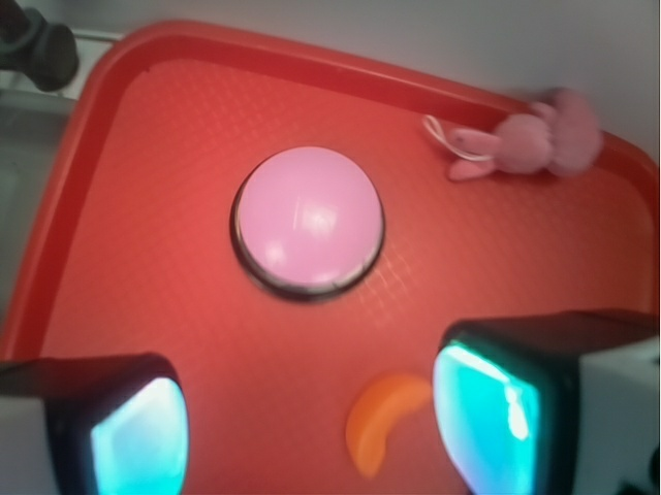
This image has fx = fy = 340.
- Give the depth of the pink button at pixel [307, 219] relative to the camera. Use inches. A rough figure will do.
- 7 inches.
- Distance of point [303, 211] from the lens, in inches? A rough figure will do.
- Around 7 inches.
- How far is point [398, 235] from me, looking through this camera, in inches? A rough figure will do.
- 8 inches, roughly.
